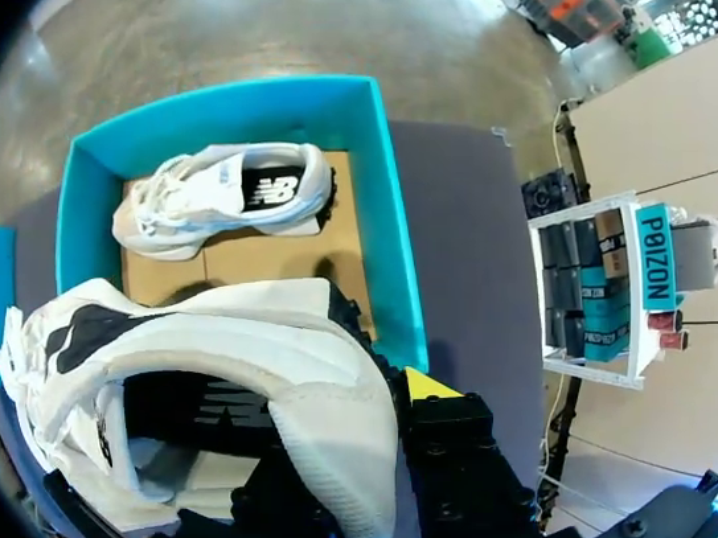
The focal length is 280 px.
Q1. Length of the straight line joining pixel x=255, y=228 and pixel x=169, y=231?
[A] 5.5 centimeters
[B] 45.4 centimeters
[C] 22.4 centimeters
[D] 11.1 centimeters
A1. D

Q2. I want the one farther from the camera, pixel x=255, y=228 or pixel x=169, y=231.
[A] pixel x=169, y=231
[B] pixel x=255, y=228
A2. B

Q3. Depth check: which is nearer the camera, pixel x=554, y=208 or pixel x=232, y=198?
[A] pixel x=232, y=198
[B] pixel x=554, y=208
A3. A

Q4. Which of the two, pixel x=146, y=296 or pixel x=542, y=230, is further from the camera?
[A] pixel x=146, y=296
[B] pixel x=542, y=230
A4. B

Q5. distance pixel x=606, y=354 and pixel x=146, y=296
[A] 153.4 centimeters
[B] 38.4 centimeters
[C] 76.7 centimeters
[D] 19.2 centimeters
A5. A

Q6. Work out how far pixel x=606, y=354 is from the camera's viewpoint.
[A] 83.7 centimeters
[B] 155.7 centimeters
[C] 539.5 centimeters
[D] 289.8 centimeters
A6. A

